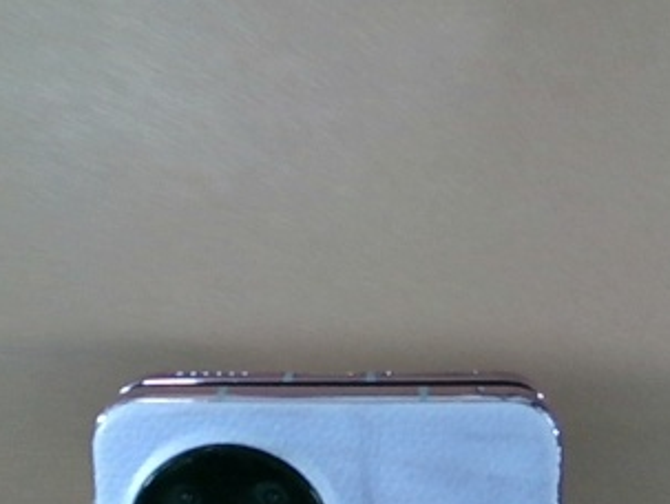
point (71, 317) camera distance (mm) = 209
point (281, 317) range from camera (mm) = 209
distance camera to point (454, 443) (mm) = 130
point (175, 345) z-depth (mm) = 209
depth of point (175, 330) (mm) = 209
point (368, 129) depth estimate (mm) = 208
